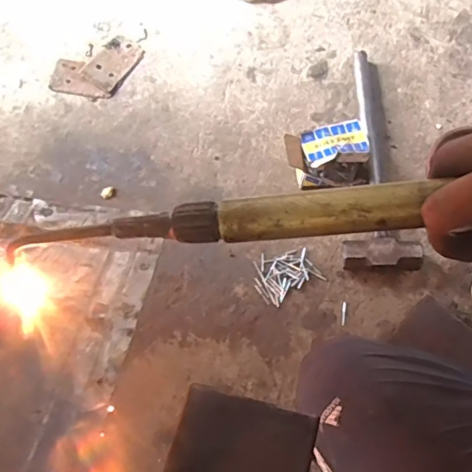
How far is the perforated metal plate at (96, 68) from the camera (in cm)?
101.6
